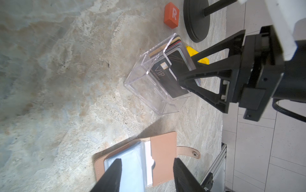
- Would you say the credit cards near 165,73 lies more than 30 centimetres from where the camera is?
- no
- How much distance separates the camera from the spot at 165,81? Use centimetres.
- It's roughly 19.0 centimetres from the lens.
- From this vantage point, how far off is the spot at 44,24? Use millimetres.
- It's roughly 109 millimetres from the lens.
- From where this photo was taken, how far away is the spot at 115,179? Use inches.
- 2.9 inches from the camera.
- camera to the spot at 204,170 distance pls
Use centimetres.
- It's 45.3 centimetres away.
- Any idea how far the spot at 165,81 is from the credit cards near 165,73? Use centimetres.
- Looks like 1.7 centimetres.
